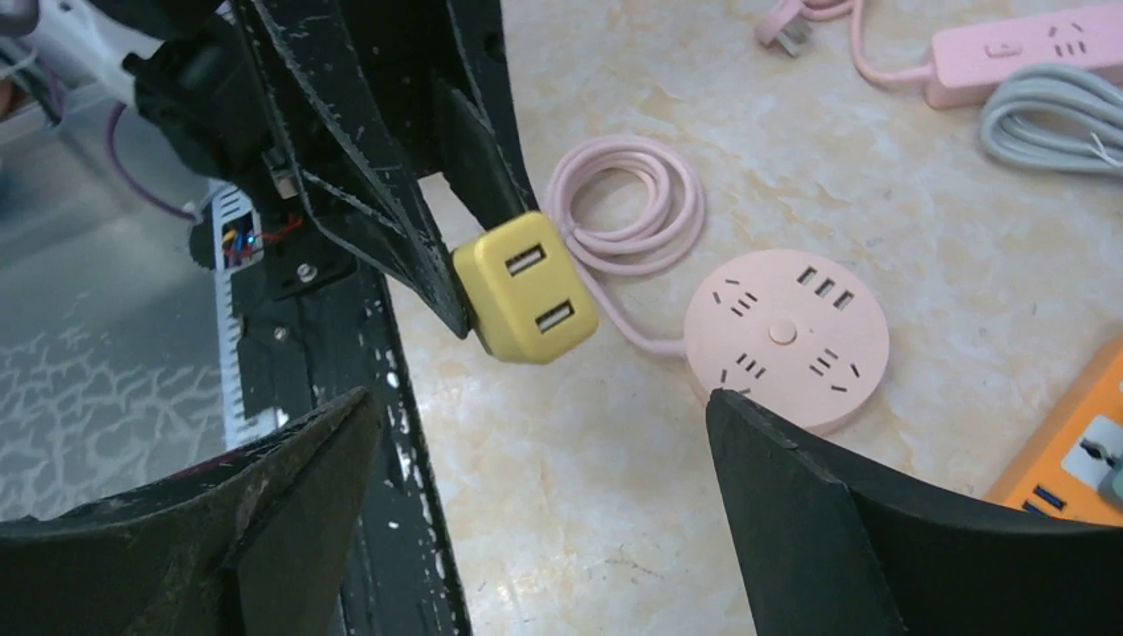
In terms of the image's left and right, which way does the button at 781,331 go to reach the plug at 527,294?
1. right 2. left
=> 2
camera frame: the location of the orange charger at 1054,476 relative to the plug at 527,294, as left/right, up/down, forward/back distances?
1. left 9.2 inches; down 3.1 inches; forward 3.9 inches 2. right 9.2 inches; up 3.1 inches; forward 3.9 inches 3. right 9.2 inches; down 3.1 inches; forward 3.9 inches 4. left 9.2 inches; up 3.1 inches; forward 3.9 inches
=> 3
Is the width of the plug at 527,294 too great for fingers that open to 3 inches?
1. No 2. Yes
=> 1
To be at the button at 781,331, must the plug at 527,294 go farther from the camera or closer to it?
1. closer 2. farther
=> 2
